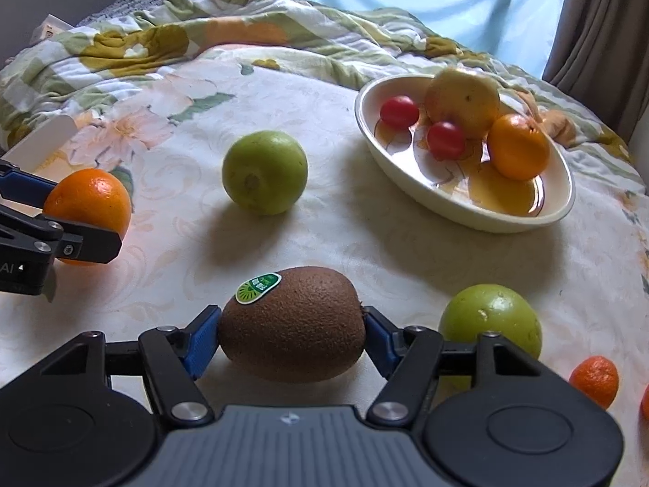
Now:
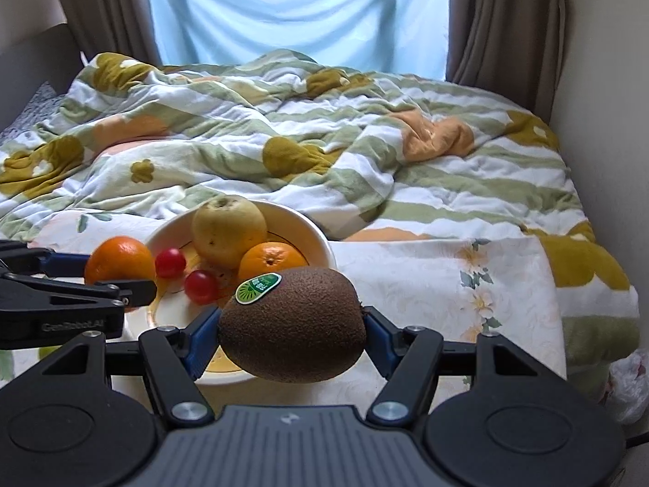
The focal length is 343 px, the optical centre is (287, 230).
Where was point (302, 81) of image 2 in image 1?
[422, 39]
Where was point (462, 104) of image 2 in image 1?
[561, 105]
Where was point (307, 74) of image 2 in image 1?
[425, 36]
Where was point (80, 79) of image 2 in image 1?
out of view
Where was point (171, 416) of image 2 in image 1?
on the gripper
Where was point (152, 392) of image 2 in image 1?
on the gripper
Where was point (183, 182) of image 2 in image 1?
hidden
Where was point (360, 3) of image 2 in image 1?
out of view
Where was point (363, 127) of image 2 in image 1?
hidden
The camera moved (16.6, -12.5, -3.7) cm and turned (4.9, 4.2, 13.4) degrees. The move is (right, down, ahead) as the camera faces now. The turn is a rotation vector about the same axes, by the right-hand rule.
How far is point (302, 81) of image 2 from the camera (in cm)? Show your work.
In image 1: (422, 39)
Lens distortion: too large to triangulate
Depth by eye ≈ 99.9 cm
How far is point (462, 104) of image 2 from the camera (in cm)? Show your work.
In image 1: (561, 105)
Lens distortion: too large to triangulate
Depth by eye ≈ 89.4 cm
